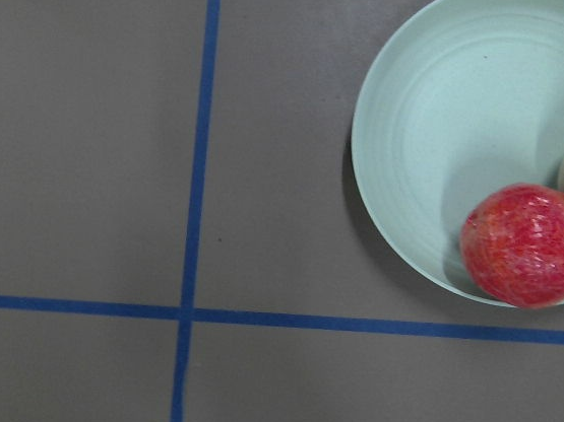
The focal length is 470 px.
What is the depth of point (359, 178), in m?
0.323
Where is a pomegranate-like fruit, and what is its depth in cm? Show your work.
Position in the image: (528, 238)
Opposite edges: (502, 188), (559, 302)
Apparent size = √((559 − 502)² + (302 − 188)²) = 127 px
Actual size ≈ 7.5 cm
Depth = focal length × actual size ÷ apparent size = 470 × 7.5 ÷ 127 = 27.8 cm
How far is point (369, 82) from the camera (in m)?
0.329
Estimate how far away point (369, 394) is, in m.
0.346
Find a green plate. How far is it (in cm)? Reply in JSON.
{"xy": [491, 82], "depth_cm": 34.6}
